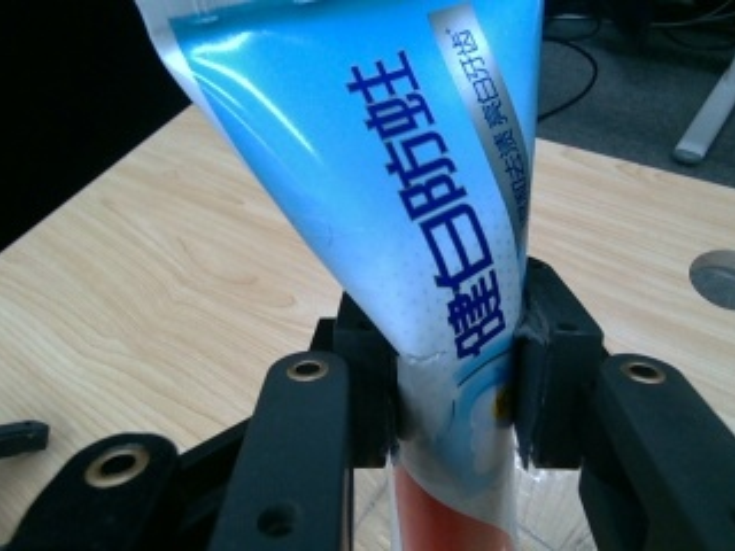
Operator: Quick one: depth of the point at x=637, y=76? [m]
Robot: 1.424 meters
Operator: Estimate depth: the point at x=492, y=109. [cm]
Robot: 7.2 centimeters
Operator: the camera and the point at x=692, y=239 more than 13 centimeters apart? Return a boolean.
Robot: True
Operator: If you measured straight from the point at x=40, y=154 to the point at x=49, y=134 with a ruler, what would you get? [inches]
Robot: 1.1 inches
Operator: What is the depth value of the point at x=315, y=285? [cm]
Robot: 37.6 centimeters
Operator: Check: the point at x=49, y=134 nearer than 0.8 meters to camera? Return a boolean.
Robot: True
